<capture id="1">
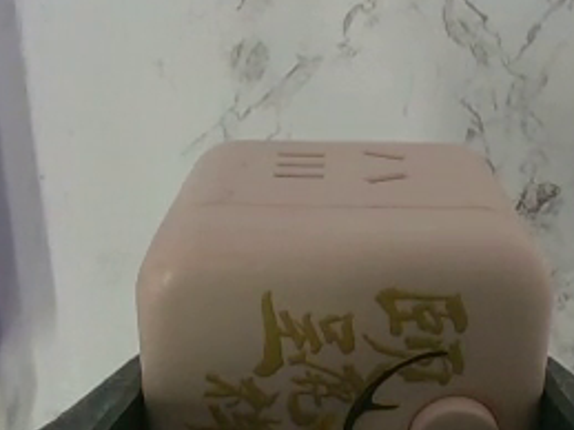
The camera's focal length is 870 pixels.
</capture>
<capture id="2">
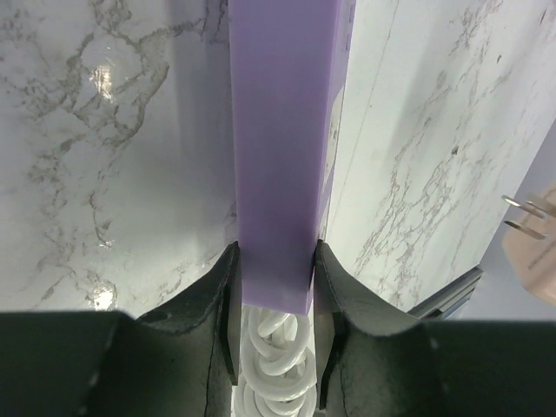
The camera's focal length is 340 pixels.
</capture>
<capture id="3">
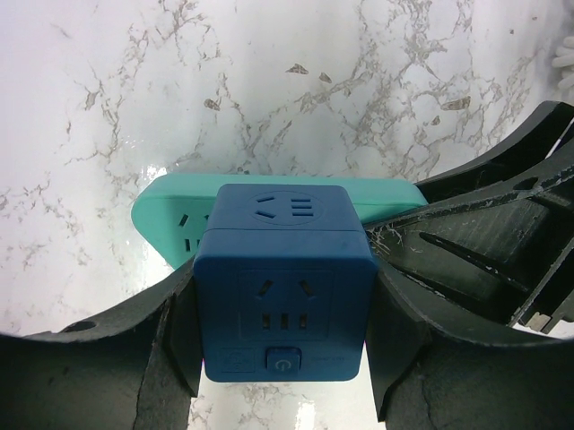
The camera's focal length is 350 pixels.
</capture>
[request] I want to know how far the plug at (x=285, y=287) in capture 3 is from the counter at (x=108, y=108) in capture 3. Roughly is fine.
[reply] It's about 0.18m.
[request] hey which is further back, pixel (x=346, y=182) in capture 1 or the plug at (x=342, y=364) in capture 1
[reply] I'd go with pixel (x=346, y=182) in capture 1.
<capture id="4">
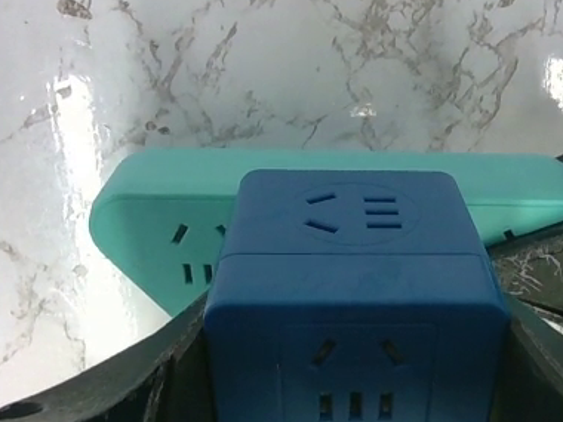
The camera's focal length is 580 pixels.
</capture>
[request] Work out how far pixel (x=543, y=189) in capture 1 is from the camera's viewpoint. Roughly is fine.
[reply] Approximately 0.23m.
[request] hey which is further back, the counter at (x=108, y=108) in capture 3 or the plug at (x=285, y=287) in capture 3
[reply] The counter is further away.
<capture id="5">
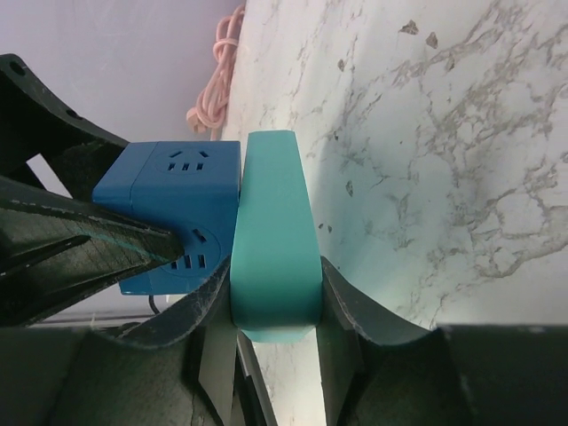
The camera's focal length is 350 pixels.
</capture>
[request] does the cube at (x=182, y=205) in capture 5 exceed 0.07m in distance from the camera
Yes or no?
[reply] yes
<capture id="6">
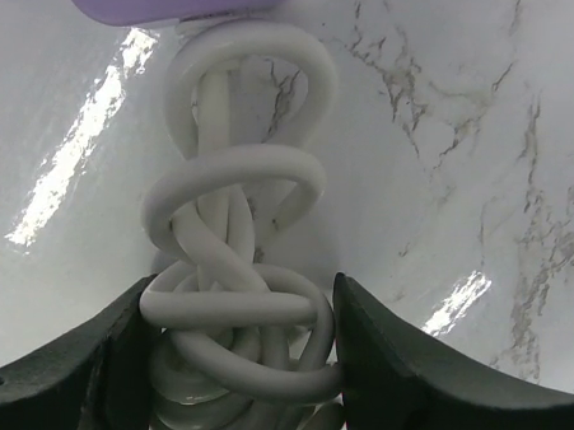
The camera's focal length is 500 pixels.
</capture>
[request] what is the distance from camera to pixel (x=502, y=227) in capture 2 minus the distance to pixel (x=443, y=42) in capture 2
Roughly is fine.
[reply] Depth difference is 0.43m.
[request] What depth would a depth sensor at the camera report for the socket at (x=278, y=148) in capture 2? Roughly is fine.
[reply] It's 0.11m away.
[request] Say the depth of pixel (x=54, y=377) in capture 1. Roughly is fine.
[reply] Approximately 0.28m.
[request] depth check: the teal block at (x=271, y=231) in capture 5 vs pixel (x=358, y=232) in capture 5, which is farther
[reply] Pixel (x=358, y=232) in capture 5 is further.
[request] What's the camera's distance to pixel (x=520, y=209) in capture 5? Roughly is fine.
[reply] Approximately 0.12m.
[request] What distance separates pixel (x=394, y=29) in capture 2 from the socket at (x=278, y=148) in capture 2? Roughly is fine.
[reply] About 0.13m, straight-line.
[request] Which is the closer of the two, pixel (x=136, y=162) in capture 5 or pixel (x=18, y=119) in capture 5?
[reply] Pixel (x=136, y=162) in capture 5 sits closer.
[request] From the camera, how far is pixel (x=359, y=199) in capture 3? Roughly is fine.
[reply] Close to 0.17m.
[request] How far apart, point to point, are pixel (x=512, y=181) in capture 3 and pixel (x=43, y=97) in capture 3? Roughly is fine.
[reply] roughly 0.26m
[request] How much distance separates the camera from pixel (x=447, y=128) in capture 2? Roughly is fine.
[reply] Roughly 0.29m from the viewpoint.
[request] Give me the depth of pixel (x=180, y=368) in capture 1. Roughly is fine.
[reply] Depth: 0.12m.
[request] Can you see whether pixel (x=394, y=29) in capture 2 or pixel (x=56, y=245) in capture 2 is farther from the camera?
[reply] It's pixel (x=394, y=29) in capture 2.
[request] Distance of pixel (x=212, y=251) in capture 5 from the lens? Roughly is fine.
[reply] 0.15m.
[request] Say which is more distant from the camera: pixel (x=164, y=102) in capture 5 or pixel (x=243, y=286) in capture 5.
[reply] Pixel (x=164, y=102) in capture 5 is further away.
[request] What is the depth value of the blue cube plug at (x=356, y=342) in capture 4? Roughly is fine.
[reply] Looks like 0.11m.
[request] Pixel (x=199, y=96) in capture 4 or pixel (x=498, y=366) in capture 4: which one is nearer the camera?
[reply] Pixel (x=498, y=366) in capture 4 is the nearer one.
